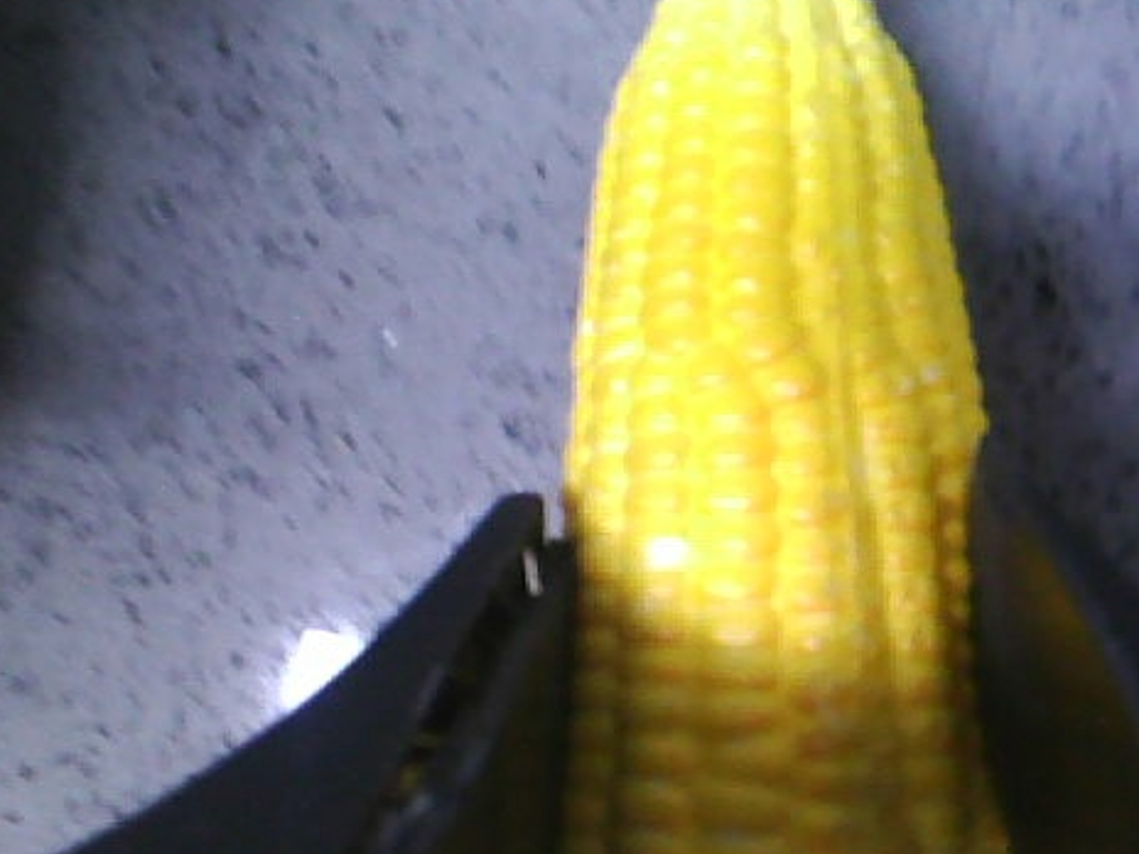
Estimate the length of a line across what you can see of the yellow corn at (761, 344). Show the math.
Physical span ≈ 3.9 cm
Edges: (575, 344), (970, 344)
Span in the image = 970 - 575 = 395 px
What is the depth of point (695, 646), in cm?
9.4
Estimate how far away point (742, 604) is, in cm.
9.5
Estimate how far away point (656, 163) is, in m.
0.12
